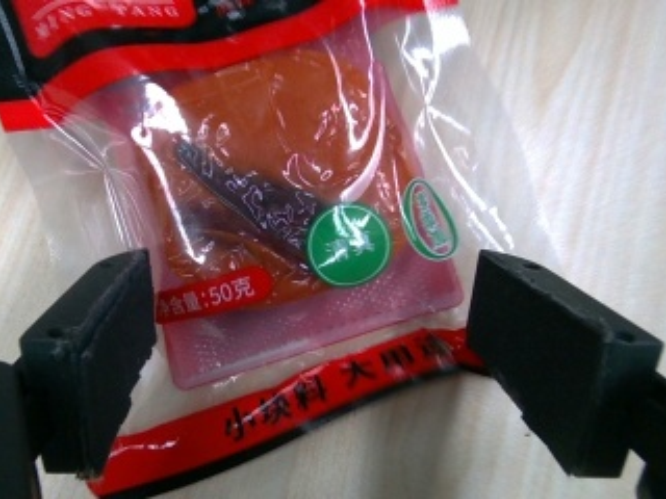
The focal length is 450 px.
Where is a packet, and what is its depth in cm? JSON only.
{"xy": [240, 138], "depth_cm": 8.4}
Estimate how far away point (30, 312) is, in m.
0.117
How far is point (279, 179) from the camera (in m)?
0.081
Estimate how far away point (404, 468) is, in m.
0.104
